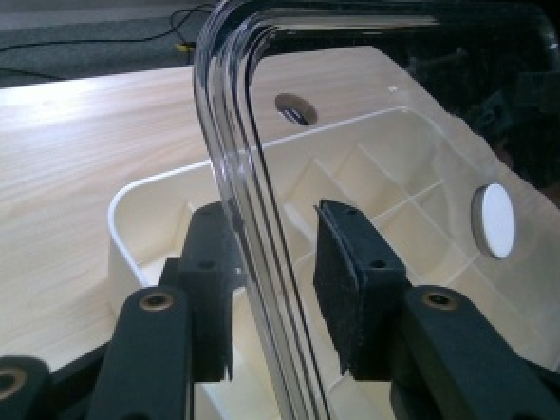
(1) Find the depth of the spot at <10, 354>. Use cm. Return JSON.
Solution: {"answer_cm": 20.1}
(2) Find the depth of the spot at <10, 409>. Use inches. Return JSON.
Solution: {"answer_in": 1.9}
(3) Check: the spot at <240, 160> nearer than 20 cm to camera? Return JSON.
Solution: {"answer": true}
